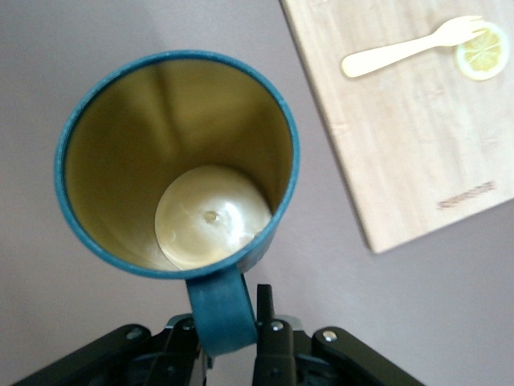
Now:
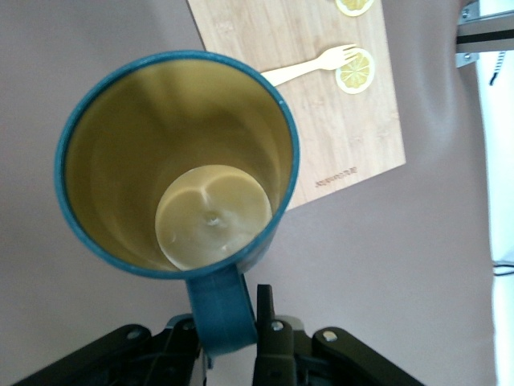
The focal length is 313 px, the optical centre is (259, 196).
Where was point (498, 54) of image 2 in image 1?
out of view
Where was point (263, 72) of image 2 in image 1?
[364, 52]
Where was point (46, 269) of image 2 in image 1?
[56, 327]
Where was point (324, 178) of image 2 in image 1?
[449, 197]
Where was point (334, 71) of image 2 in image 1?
[455, 50]
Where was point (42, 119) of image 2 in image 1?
hidden
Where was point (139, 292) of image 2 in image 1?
hidden
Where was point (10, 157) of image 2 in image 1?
[41, 160]
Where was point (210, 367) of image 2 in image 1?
on the gripper
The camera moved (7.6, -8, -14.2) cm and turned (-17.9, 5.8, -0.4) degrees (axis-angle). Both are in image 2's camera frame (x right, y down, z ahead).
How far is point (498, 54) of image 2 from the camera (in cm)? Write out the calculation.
Same point in image 1: out of view, so can't triangulate
Depth by eye ~ 44.8 cm
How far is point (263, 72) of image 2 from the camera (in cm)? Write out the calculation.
Same point in image 1: (364, 52)
Lens distortion: small
Without the rotation = (364, 52) rotated by (17.9, -5.8, 0.4) degrees = (351, -83)
Shift in y = -83 - 72 = -155 px
Pixels from centre = -83 - 196 = -279 px
Depth = (focal length * move down - pixels from centre * move ahead) / shift = (313 * (-8) - (-279) * (-14.2)) / (-155) = (-2504 - 3961.8) / (-155) = -6465.8 / (-155) = 41.7 cm
